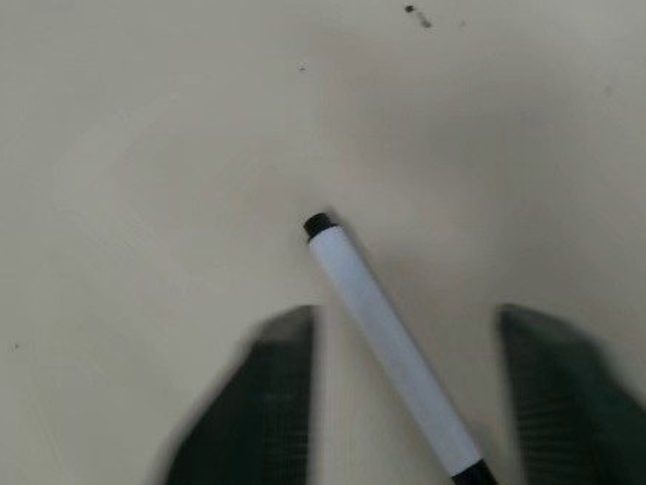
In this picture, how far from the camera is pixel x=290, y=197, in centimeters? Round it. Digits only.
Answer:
15
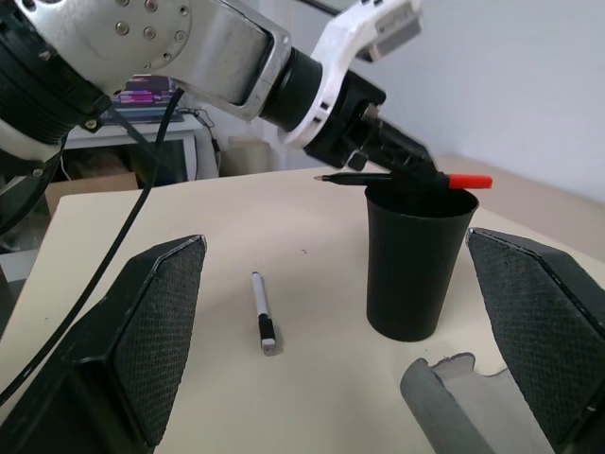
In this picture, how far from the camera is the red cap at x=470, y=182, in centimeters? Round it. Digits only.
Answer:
27
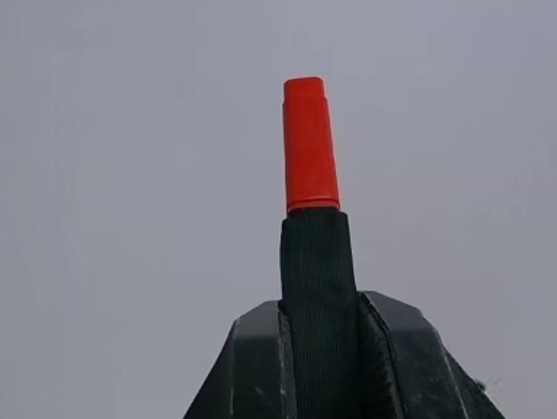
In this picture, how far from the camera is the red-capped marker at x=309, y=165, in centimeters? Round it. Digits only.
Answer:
11
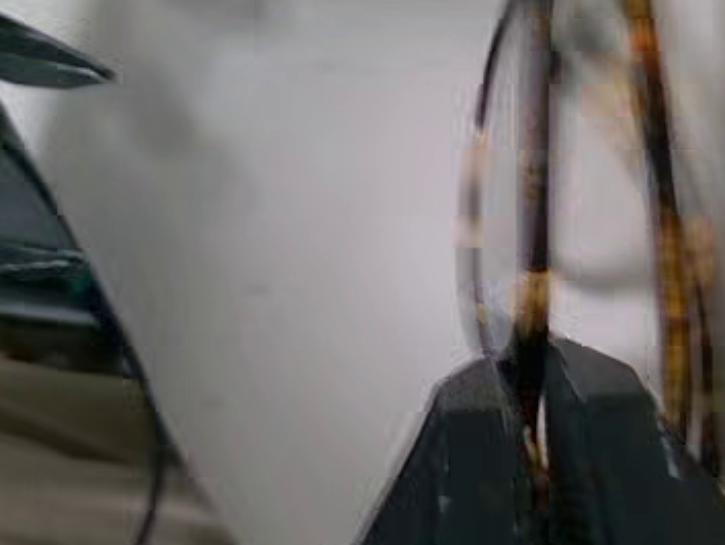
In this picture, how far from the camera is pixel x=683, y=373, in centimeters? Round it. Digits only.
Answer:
11
